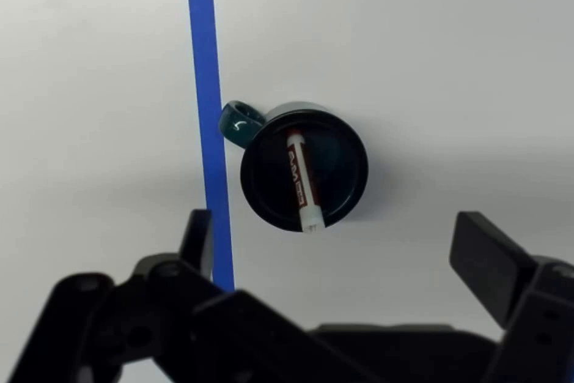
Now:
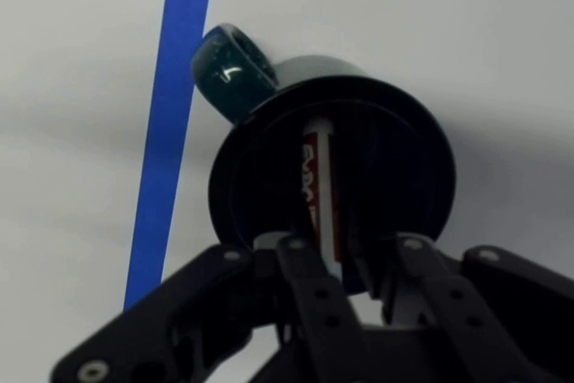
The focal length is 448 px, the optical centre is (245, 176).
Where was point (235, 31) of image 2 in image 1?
[237, 104]
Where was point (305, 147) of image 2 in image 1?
[289, 153]
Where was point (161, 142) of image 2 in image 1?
[213, 175]
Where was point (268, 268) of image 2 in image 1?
on the gripper
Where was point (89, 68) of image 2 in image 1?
[164, 144]
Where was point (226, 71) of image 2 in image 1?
[235, 124]
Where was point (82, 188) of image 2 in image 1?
[174, 215]
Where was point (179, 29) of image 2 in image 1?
[208, 109]
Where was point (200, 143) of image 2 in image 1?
[235, 170]
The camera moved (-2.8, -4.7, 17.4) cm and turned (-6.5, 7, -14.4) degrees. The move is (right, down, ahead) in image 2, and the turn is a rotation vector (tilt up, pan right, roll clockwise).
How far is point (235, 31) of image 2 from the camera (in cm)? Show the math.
Match in image 1: (237, 104)
Lens distortion: small
Without the rotation = (237, 104) rotated by (6.5, -7, 14.4) degrees = (207, 44)
Parallax in x = 207 − 235 = -28 px
Pixels from centre = 207 − 245 = -38 px
Depth = (focal length × move right − pixels from centre × move ahead) / parallax = (448 × (-2.8) − (-38) × 17.4) / (-28) = (-1254.4 − (-661.2)) / (-28) = -593.2 / (-28) = 21.2 cm
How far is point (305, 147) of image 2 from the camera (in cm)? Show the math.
Match in image 1: (289, 153)
Lens distortion: small
Without the rotation = (289, 153) rotated by (6.5, -7, 14.4) degrees = (246, 107)
Parallax in x = 246 − 305 = -59 px
Pixels from centre = 246 − 245 = 1 px
Depth = (focal length × move right − pixels from centre × move ahead) / parallax = (448 × (-2.8) − 1 × 17.4) / (-59) = (-1254.4 − 17.4) / (-59) = -1271.8 / (-59) = 21.6 cm
